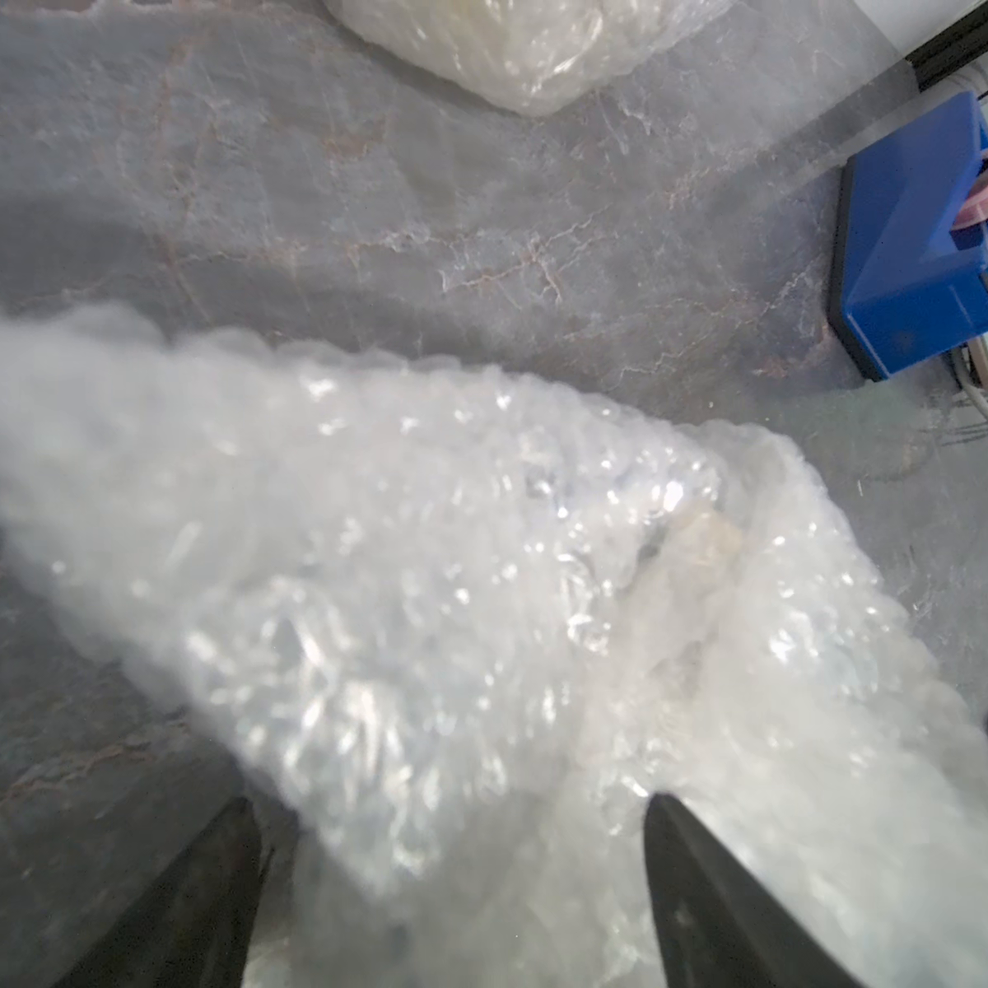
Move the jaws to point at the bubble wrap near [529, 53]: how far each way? right 17 mm, up 114 mm
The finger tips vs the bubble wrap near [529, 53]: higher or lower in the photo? lower
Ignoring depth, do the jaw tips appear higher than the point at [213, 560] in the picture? no
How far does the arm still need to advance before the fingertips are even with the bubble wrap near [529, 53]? about 85 mm
